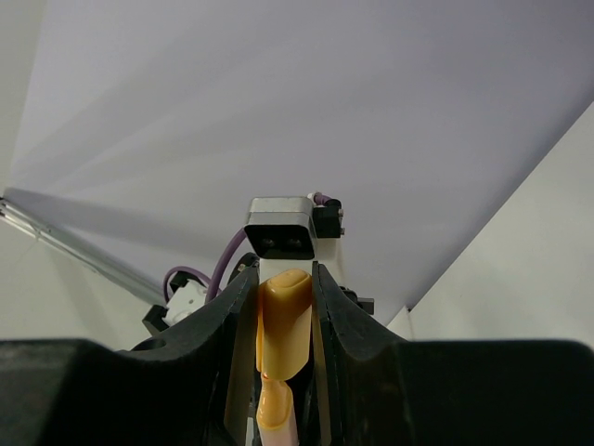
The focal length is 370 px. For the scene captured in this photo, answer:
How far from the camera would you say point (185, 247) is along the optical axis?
840mm

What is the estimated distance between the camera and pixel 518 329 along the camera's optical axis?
44.6 centimetres

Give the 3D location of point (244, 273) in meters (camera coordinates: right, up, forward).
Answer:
(-0.019, -0.017, 0.131)

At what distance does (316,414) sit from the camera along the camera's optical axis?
0.197 m

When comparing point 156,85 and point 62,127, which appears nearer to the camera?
point 156,85

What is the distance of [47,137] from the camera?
79.0cm

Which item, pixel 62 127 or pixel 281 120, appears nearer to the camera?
pixel 281 120

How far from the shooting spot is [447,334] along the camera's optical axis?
581 mm

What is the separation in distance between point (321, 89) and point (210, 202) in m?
0.326

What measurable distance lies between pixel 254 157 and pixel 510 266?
18.96 inches

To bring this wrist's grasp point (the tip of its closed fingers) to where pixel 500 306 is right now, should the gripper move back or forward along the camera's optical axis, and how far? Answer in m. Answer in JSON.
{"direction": "forward", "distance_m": 0.348}

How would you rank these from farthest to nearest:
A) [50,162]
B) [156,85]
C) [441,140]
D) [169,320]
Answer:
[50,162] → [156,85] → [441,140] → [169,320]

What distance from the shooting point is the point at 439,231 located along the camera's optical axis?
722 mm

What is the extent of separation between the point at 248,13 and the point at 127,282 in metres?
0.653

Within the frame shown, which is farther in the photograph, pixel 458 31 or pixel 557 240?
pixel 458 31

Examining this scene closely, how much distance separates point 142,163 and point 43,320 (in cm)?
57.5

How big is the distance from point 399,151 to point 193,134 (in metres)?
0.402

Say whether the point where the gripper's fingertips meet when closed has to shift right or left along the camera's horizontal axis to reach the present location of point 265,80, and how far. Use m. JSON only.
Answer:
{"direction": "left", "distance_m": 0.055}

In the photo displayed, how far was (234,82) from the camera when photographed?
26.59 inches

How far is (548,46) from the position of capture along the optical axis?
573 mm

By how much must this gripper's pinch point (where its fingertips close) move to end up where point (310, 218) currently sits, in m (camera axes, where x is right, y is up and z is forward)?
(0.012, 0.023, 0.066)

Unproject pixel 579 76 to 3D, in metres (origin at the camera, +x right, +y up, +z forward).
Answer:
(0.450, 0.238, 0.581)

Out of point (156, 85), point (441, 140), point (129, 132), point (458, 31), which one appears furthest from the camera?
point (129, 132)

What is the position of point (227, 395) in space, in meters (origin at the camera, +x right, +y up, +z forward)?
(-0.015, -0.037, 0.079)

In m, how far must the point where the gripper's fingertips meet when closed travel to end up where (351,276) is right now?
0.662

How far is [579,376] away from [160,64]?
0.781 m

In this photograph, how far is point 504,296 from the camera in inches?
19.67
